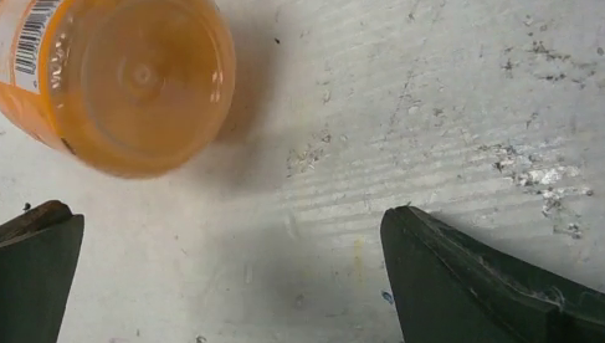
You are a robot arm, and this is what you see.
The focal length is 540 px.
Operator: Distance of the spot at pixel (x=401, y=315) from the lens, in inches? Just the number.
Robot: 5.5
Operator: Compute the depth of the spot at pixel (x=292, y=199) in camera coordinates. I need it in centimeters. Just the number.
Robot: 18.0
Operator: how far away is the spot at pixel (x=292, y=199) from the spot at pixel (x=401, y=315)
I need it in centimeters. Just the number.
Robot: 5.5
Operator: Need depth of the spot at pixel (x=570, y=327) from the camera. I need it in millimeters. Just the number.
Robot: 74
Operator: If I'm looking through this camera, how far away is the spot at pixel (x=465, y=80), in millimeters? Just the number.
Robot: 158
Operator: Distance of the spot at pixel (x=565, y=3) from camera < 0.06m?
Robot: No.
